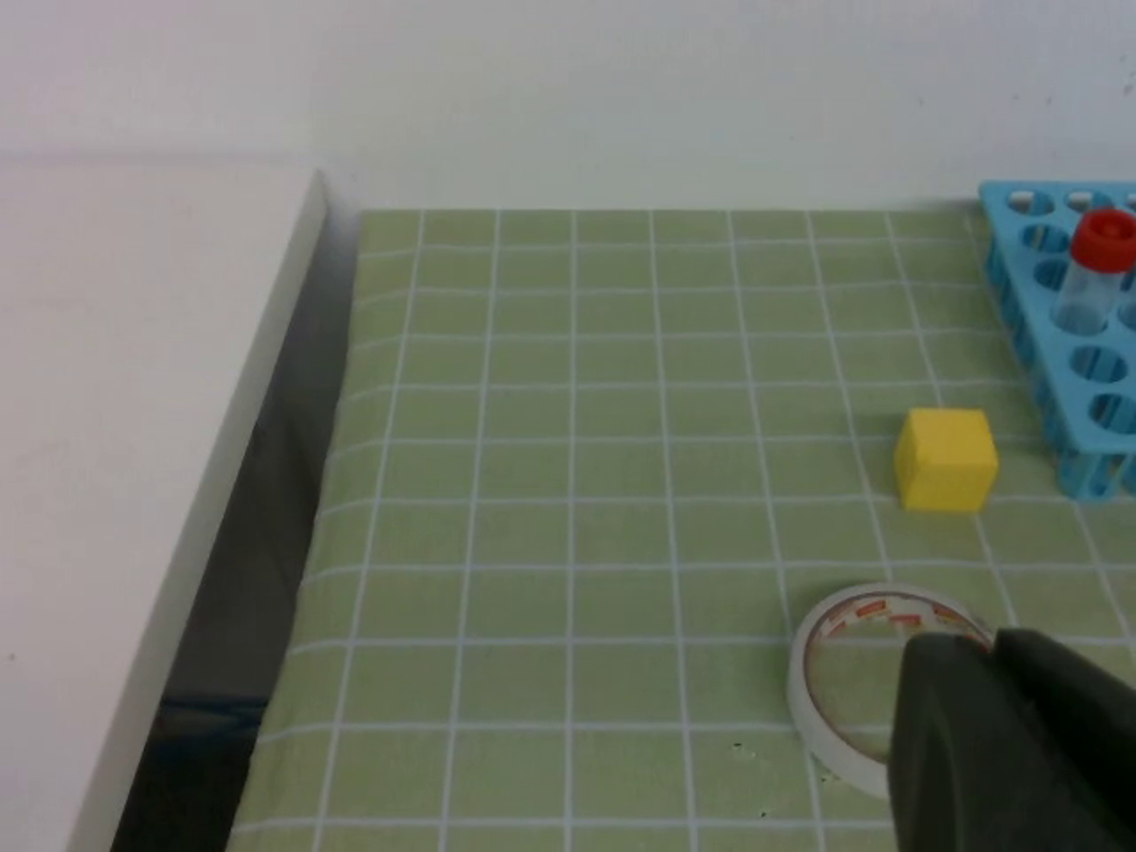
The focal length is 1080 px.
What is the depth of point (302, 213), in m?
0.700
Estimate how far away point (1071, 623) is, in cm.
50.3
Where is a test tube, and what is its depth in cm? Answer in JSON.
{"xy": [1103, 249], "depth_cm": 52.9}
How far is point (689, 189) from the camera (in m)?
0.739
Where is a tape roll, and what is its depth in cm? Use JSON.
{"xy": [913, 607], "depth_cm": 49.7}
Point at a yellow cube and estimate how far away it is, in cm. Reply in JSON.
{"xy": [945, 451], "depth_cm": 53.2}
